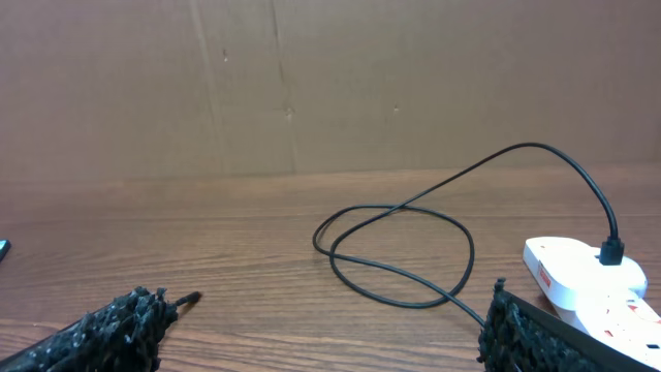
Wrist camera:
[INFO] the socket at column 576, row 261 depth value (millimeters): 294
[INFO] range point column 291, row 214 to the socket at column 576, row 261 (millimeters): 356
[INFO] point column 448, row 214 to point column 144, row 235 dist (millimeters): 451
[INFO] camera depth of point column 342, row 100 (millimeters): 597
[INFO] point column 296, row 335 → point column 297, row 276 length (millimeters): 82
